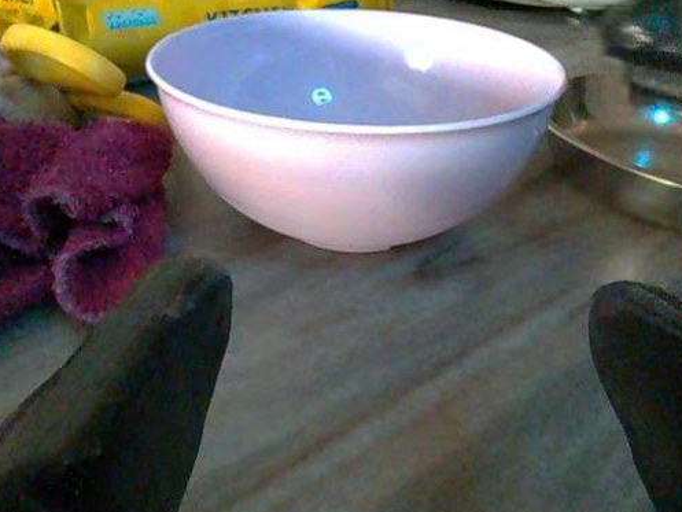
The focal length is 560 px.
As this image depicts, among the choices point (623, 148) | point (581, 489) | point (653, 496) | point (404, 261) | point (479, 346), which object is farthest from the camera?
point (623, 148)

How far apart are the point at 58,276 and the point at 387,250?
10.1 cm

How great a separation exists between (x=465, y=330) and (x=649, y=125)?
0.643 feet

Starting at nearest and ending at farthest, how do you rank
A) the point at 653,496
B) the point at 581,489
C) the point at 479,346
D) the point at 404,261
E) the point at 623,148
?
1. the point at 653,496
2. the point at 581,489
3. the point at 479,346
4. the point at 404,261
5. the point at 623,148

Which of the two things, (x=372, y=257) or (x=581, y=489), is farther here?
(x=372, y=257)

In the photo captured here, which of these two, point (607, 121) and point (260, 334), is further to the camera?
point (607, 121)

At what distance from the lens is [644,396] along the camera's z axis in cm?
8.1

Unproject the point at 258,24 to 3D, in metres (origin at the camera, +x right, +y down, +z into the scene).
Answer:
(-0.035, -0.101, 0.242)

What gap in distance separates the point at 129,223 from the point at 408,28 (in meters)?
0.150

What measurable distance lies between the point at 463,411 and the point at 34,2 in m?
0.279

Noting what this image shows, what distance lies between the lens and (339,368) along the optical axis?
0.483 feet

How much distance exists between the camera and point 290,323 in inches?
6.31

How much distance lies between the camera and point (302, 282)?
6.89 inches

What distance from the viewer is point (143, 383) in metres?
0.066

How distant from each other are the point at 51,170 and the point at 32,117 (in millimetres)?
95

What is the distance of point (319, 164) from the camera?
0.503 ft

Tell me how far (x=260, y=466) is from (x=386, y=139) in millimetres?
86

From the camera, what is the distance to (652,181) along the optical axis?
0.201 meters

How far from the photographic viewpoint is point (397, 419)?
0.135 m

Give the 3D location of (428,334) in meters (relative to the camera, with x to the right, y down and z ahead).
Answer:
(0.025, 0.022, 0.159)

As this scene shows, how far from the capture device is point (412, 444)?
12.9 centimetres

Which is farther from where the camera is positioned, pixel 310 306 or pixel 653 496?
pixel 310 306

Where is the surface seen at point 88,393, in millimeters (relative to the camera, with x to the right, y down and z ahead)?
(-28, 15, 63)
